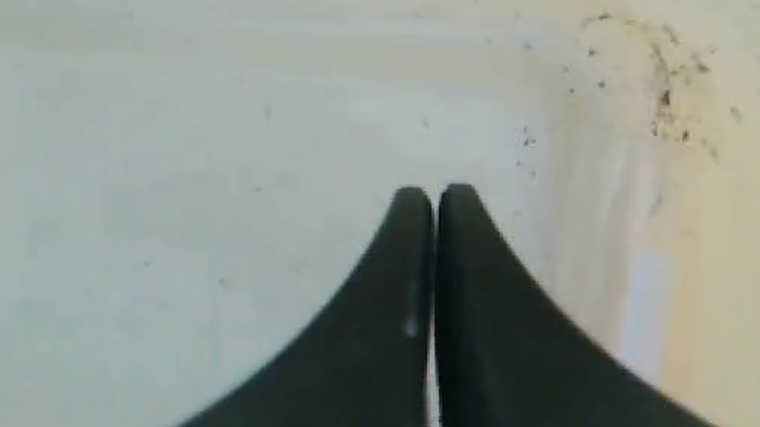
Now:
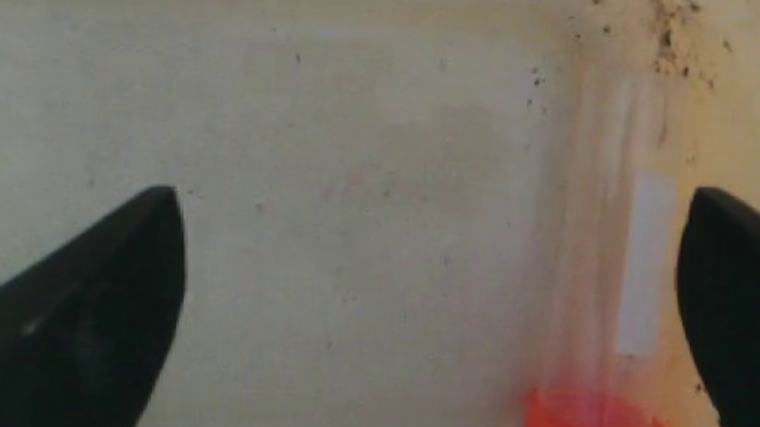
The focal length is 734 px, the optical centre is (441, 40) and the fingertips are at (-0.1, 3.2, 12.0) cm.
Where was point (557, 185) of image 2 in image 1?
[546, 257]
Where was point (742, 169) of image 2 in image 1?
[745, 247]
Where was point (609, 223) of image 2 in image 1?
[601, 301]
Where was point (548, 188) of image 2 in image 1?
[537, 261]
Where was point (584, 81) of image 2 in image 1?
[576, 142]
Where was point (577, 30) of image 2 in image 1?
[570, 84]
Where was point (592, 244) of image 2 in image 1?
[583, 324]
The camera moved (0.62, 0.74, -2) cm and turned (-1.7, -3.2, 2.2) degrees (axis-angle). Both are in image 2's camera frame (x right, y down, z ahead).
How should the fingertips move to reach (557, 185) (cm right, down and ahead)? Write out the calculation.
In image 1: (546, 257)
Lens distortion: small
With the camera's turn undone = (546, 257) rotated by (1.7, 3.2, -2.2) degrees = (595, 231)
Shift in y = 231 − 185 = 46 px
Pixels from centre = 231 − 40 = 191 px
Depth = (focal length × move down − pixels from centre × move ahead) / shift = (734 × 0.74 − 191 × (-2)) / 46 = (543.16 − (-382)) / 46 = 925.16 / 46 = 20.1 cm
Right of the camera = (x − centre x) × depth / focal length = (557 − 441) × 20.1 / 734 = 3.2 cm
Down from the camera = (y − centre y) × depth / focal length = (185 − 40) × 20.1 / 734 = 4.0 cm
From the fingertips = (right, down, depth) − fingertips = (3.2, 4.0, 20.1) − (-0.1, 3.2, 12.0) = (3.3, 0.8, 8.1) cm
Between the fingers? no
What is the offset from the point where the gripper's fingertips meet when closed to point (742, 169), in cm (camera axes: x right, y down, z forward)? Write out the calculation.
In image 1: (745, 247)
Lens distortion: small
With the camera's turn undone = (745, 247) rotated by (1.7, 3.2, -2.2) degrees = (799, 216)
Shift in x = 799 − 742 = 57 px
Pixels from centre = 799 − 441 = 358 px
Depth = (focal length × move right − pixels from centre × move ahead) / shift = (734 × 0.62 − 358 × (-2)) / 57 = (455.08 − (-716)) / 57 = 1171.08 / 57 = 20.5 cm
Right of the camera = (x − centre x) × depth / focal length = (742 − 441) × 20.5 / 734 = 8.4 cm
Down from the camera = (y − centre y) × depth / focal length = (169 − 40) × 20.5 / 734 = 3.6 cm
From the fingertips = (right, down, depth) − fingertips = (8.4, 3.6, 20.5) − (-0.1, 3.2, 12.0) = (8.5, 0.4, 8.5) cm
Between the fingers? no
